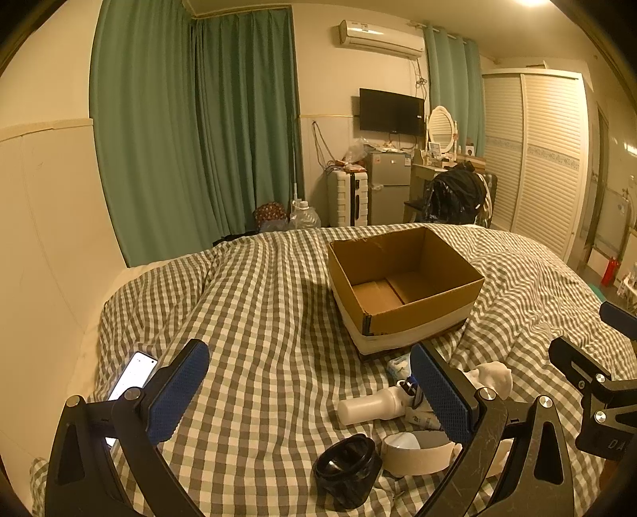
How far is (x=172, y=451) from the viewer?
155mm

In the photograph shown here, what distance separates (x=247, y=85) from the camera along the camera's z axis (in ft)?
5.173

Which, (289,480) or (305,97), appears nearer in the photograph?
(289,480)

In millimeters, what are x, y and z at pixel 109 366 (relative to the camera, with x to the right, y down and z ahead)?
(-333, 157, 285)

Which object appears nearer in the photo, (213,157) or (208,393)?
(208,393)

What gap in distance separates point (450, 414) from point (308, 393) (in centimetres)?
25.8

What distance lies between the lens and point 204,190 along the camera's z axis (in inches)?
76.91

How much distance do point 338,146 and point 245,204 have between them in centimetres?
97.7

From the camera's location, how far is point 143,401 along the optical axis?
0.060m

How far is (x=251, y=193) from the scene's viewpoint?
199.8cm

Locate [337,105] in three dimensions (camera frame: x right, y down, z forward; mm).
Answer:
(256, -1514, 1853)

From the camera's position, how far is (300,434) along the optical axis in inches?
9.31

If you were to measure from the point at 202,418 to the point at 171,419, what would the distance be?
183mm

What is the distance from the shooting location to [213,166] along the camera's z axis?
6.174 feet

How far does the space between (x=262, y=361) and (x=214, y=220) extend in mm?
1980

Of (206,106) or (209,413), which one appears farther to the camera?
(206,106)

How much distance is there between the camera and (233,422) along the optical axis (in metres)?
0.220
